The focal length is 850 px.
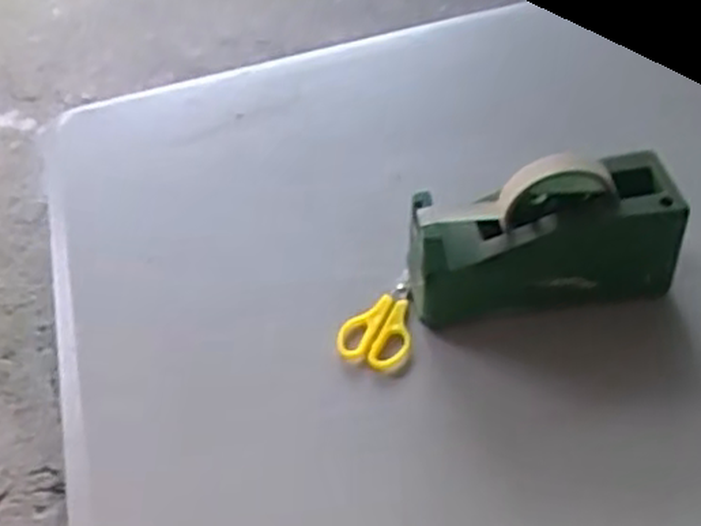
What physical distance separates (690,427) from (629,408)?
5.0 centimetres

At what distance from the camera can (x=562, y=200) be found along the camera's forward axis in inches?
25.56

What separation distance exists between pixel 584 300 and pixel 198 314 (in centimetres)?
47.5

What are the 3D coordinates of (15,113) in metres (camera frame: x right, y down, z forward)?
(-1.050, -0.468, 2.631)

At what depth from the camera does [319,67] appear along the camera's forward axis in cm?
94.9

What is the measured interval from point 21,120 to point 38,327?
38.44 inches

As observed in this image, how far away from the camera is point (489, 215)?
645mm

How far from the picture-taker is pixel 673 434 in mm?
693

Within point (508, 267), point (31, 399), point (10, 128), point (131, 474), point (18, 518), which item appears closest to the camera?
point (508, 267)

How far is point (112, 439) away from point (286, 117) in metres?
0.388

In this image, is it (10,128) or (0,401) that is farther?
(10,128)

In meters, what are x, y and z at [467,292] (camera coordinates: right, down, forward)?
(0.090, 0.022, 0.658)

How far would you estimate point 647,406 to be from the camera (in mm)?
690

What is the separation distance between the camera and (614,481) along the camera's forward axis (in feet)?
2.310

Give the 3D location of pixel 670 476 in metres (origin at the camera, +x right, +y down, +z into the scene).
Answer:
(0.258, 0.172, 0.699)

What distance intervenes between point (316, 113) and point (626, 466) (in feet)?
1.552

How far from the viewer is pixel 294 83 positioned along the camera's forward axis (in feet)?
3.103

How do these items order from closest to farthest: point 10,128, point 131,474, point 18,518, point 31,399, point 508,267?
point 508,267, point 131,474, point 18,518, point 31,399, point 10,128

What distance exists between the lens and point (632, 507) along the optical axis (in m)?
0.707

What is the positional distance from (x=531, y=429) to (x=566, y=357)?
65 millimetres

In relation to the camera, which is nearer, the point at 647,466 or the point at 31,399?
the point at 647,466

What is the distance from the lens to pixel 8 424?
164.6 cm

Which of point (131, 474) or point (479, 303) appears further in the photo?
point (131, 474)
